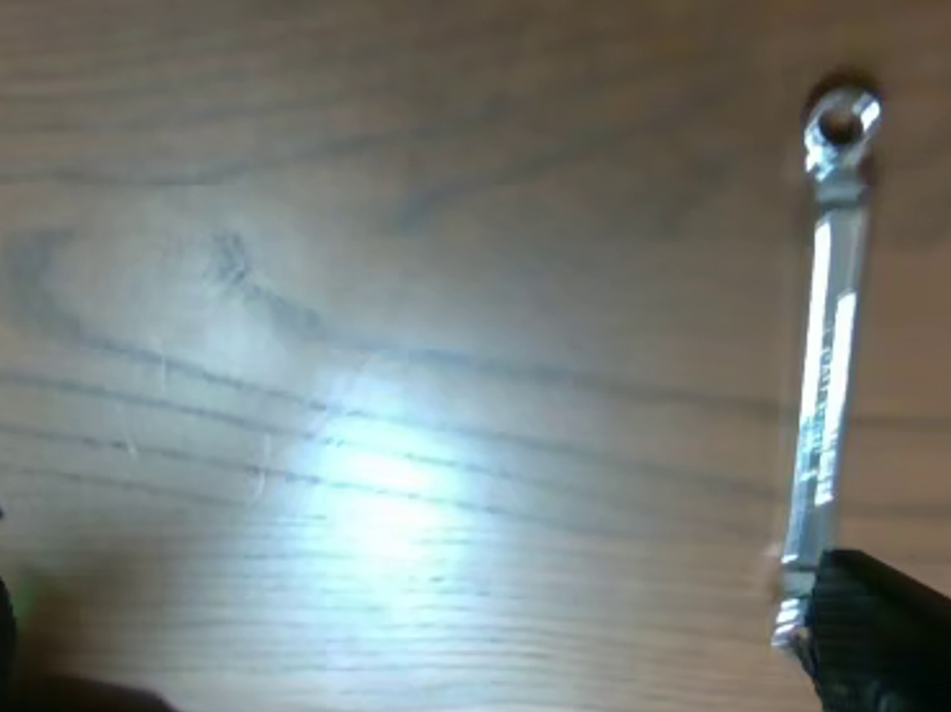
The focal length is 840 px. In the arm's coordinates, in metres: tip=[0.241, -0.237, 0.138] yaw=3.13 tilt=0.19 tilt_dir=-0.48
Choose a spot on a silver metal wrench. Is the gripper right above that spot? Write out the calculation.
Silver metal wrench: pixel (846, 114)
Going straight down, the gripper lands at: (493, 260)
Gap right in the picture: about 0.085 m
Gap up in the picture: about 0.043 m
Picture right, in the arm's axes = (cos(yaw), sin(yaw)) = (cos(3.13), sin(3.13)) = (-1.000, 0.012)
Picture up, in the arm's axes = (-sin(yaw), cos(yaw)) = (-0.012, -1.000)
Move = gap right * picture right + gap up * picture up = 0.085 * (-1.000, 0.012) + 0.043 * (-0.012, -1.000) = (-0.086, -0.042) m
New position = tip + move = (0.241, -0.237) + (-0.086, -0.042) = (0.155, -0.279) m
Length of the move = sqrt((-0.086)^2 + (-0.042)^2) = 0.096 m
Lined up (within 0.02 m)? 0.096 >= 0.02, so no
